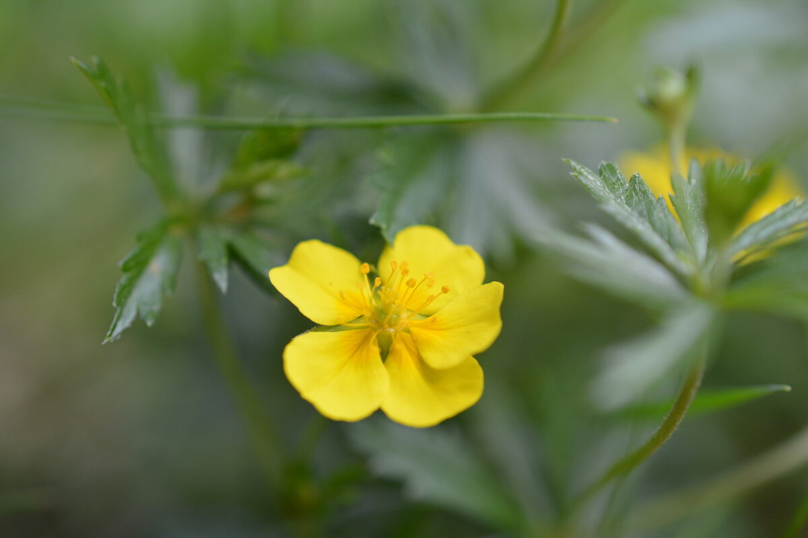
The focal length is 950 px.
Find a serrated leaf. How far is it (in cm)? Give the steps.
Location: (437, 470)
Edges: (351, 425), (521, 516)
Span in pixels = sqrt((521 - 351)**2 + (516 - 425)**2) = 193 px
Actual span ~ 1.8 cm
Distance = focal length * actual span / span in pixels = 950 * 1.8 / 193 = 8.9 cm
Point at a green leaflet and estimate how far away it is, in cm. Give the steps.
Location: (615, 266)
Edges: (541, 234), (685, 298)
Span in pixels = sqrt((685 - 541)**2 + (298 - 234)**2) = 158 px
Actual span ~ 1.2 cm
Distance = focal length * actual span / span in pixels = 950 * 1.2 / 158 = 7.2 cm
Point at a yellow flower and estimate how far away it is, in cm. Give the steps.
Location: (390, 327)
Edges: (287, 345), (500, 324)
Span in pixels = sqrt((500 - 287)**2 + (345 - 324)**2) = 214 px
Actual span ~ 1.6 cm
Distance = focal length * actual span / span in pixels = 950 * 1.6 / 214 = 7.1 cm
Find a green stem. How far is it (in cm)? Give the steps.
Location: (241, 385)
Edges: (198, 262), (279, 486)
Span in pixels = sqrt((279 - 198)**2 + (486 - 262)**2) = 238 px
Actual span ~ 2.3 cm
Distance = focal length * actual span / span in pixels = 950 * 2.3 / 238 = 9.2 cm
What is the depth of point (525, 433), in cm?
10.4
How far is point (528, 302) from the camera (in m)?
0.115
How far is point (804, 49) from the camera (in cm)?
11.0
